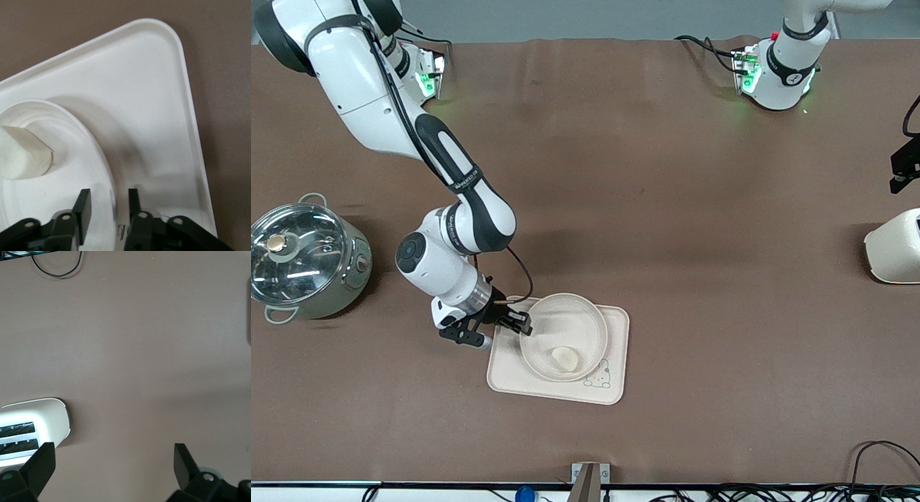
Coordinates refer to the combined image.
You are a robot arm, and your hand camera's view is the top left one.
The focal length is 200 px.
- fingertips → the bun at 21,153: 9.1 centimetres.
